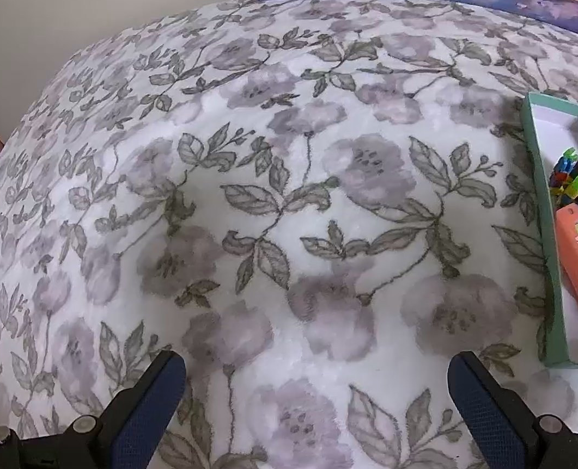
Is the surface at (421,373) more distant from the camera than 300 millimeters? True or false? False.
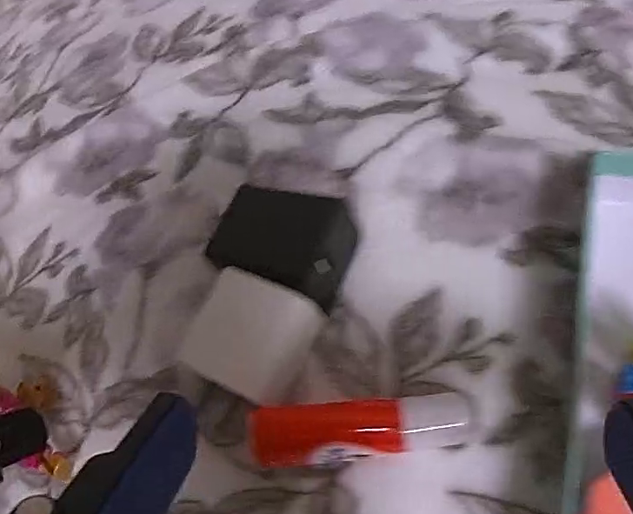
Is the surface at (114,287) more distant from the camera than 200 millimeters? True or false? True.
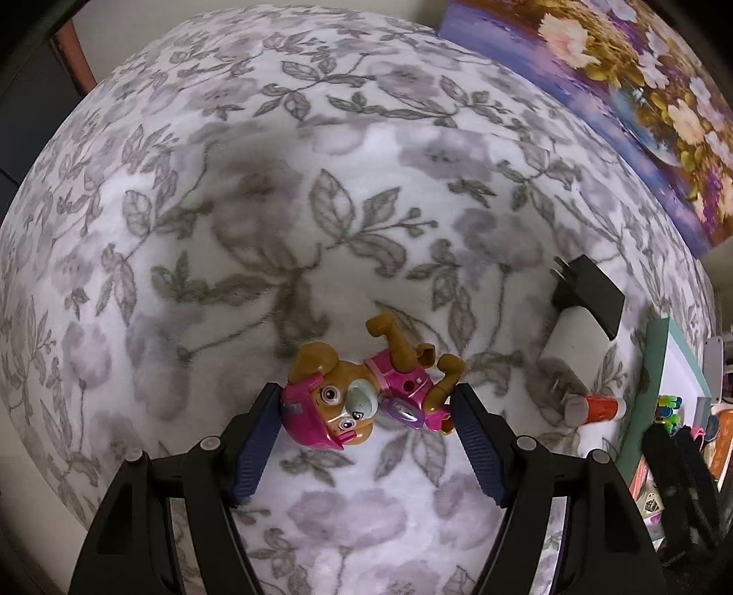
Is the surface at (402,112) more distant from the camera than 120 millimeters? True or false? True.
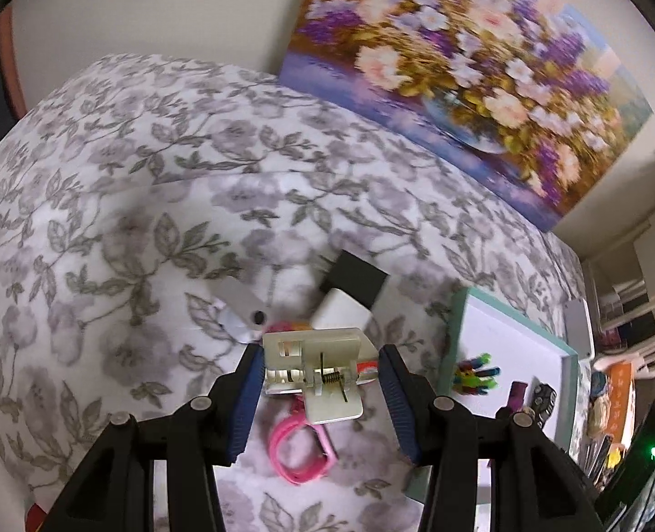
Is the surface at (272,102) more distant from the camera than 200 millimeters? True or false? True.
